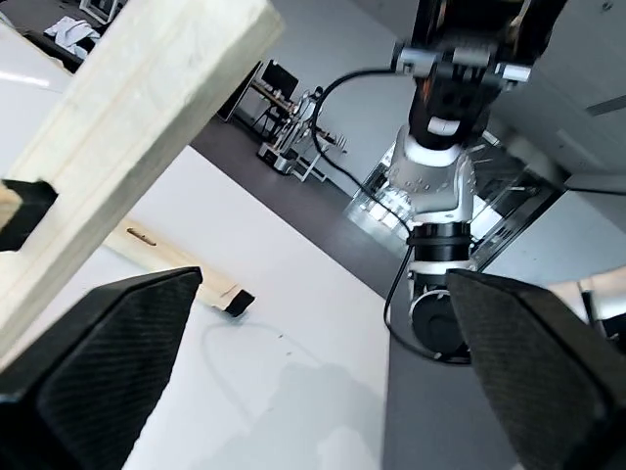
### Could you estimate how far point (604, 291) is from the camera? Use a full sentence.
From the look of it, point (604, 291) is 24.8 centimetres from the camera.

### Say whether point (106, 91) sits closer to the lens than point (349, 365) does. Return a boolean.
true

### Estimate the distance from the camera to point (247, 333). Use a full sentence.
Measured from the camera, point (247, 333) is 31.3 centimetres away.

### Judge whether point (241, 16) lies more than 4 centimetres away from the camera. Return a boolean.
true

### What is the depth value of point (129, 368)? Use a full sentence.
From the lens, point (129, 368) is about 6.2 centimetres away.

